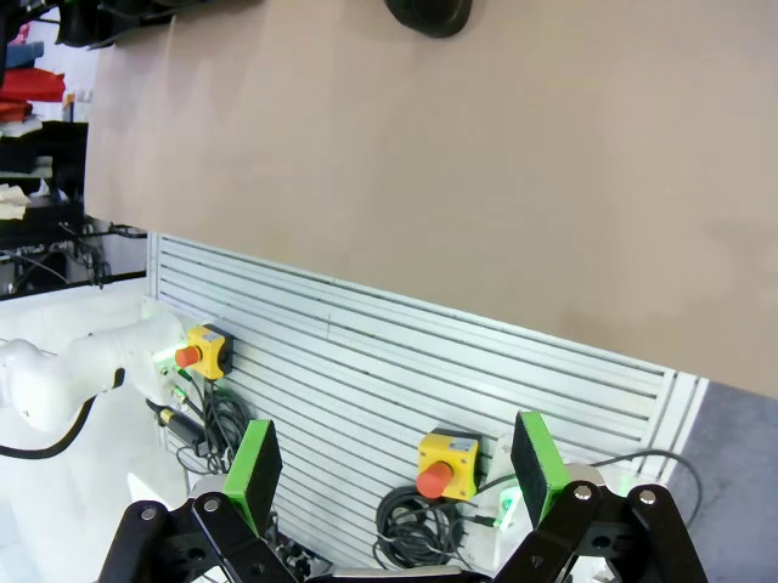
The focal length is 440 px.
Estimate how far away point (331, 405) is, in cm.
70.2
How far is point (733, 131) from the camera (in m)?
0.266
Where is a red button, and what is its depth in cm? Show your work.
Pixel: (433, 480)
Edges: (421, 494), (449, 466)
Apparent size = √((449 - 421)² + (494 - 466)²) = 40 px
Physical size ≈ 4.9 cm
Distance = focal length · physical size / apparent size = 440 · 4.9 / 40 = 53.9 cm
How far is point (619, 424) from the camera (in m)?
0.482
